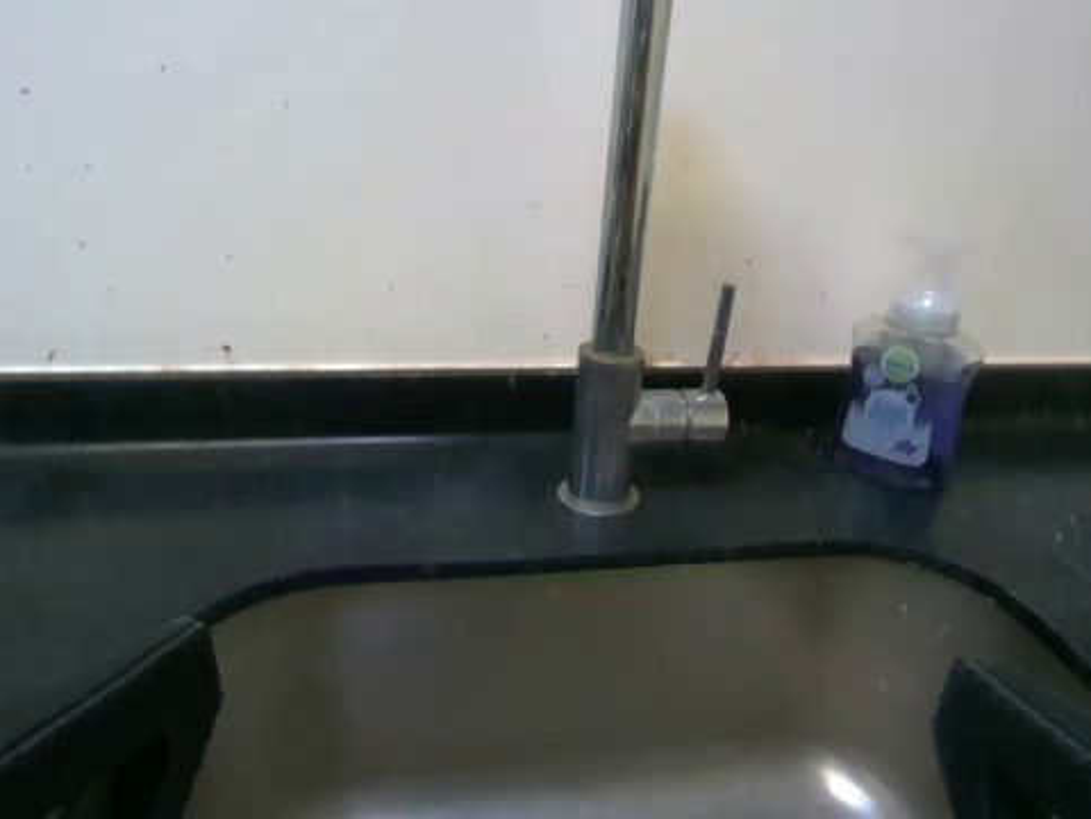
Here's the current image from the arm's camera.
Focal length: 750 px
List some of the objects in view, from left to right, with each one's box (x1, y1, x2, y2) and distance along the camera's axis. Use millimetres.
1. silver metal faucet: [557, 0, 734, 516]; 416 mm
2. clear plastic container: [834, 243, 984, 487]; 473 mm

